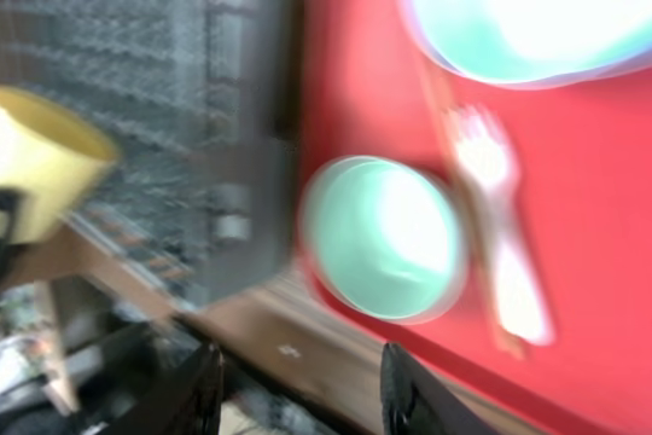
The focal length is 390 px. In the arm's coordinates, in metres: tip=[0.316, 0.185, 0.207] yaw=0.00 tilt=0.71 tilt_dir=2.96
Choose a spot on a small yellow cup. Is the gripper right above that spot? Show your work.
Small yellow cup: pixel (31, 150)
Spot straight below the gripper: (516, 193)
Error right in the image ~ -0.228 m
Error up in the image ~ 0.027 m
Image right, in the arm's axes = (cos(yaw), sin(yaw)) = (cos(0.00), sin(0.00)) = (1.000, 0.000)
Image up, in the arm's axes = (-sin(yaw), cos(yaw)) = (0.000, 1.000)
Move = error right * image right + error up * image up = -0.228 * (1.000, 0.000) + 0.027 * (0.000, 1.000) = (-0.228, 0.027) m
Target = tip + move = (0.316, 0.185) + (-0.228, 0.027) = (0.088, 0.212) m
Length of the move = sqrt((-0.228)**2 + 0.027**2) = 0.230 m
Lined up (within 0.02 m)? 0.230 >= 0.02, so no
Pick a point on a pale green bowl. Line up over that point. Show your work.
Pale green bowl: pixel (380, 225)
Spot straight below the gripper: (516, 193)
Error right in the image ~ -0.096 m
Error up in the image ~ -0.044 m
Image right, in the arm's axes = (cos(yaw), sin(yaw)) = (cos(0.00), sin(0.00)) = (1.000, 0.000)
Image up, in the arm's axes = (-sin(yaw), cos(yaw)) = (0.000, 1.000)
Move = error right * image right + error up * image up = -0.096 * (1.000, 0.000) + (-0.044) * (0.000, 1.000) = (-0.096, -0.044) m
Target = tip + move = (0.316, 0.185) + (-0.096, -0.044) = (0.220, 0.141) m
Length of the move = sqrt((-0.096)**2 + (-0.044)**2) = 0.106 m
Already lined up (within 0.02 m)? 0.106 >= 0.02, so no
